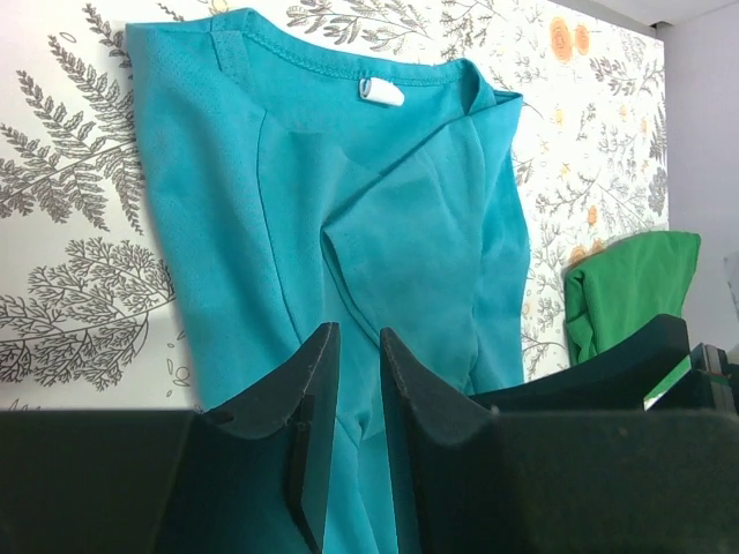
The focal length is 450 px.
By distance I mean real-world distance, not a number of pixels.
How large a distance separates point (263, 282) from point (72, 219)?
7.7cm

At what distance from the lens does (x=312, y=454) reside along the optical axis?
0.074 m

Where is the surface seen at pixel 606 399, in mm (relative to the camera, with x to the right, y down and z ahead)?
(114, 55, 208)

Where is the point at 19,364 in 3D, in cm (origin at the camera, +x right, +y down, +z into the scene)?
(-12.5, 3.0, 16.3)

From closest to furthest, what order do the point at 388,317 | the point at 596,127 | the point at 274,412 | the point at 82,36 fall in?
the point at 274,412 → the point at 82,36 → the point at 388,317 → the point at 596,127

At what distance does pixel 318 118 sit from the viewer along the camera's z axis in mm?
239

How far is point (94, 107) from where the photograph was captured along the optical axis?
176 millimetres

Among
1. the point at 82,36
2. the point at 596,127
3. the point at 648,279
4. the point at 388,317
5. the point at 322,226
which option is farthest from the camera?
the point at 648,279

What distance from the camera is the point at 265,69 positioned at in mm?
219

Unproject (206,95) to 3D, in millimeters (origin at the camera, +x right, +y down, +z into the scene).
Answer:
(-63, -75, 182)

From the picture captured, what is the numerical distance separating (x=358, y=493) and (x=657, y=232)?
47.1 cm

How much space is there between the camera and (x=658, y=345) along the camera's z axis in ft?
0.613

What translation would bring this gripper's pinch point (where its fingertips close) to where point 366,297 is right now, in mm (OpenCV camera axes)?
(5, -9, 102)

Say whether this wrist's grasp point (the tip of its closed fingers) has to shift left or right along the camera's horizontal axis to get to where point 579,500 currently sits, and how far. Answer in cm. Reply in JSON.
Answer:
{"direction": "right", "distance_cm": 1.6}

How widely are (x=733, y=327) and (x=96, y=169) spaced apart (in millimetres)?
704

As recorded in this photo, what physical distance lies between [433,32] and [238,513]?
314 millimetres

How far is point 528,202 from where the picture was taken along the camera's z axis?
36.8cm

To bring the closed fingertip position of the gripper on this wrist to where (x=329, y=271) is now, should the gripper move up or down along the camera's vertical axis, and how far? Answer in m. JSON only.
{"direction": "up", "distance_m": 0.023}

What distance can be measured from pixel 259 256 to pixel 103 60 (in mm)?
98

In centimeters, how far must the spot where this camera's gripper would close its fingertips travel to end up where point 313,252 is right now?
7.6

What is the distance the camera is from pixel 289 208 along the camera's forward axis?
0.718 ft

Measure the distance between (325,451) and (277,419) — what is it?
3.0cm

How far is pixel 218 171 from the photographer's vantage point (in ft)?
0.625

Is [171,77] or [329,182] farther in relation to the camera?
[329,182]

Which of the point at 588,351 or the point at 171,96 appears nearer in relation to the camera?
the point at 171,96

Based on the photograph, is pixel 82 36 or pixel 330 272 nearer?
pixel 82 36

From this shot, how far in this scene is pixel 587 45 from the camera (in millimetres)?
422
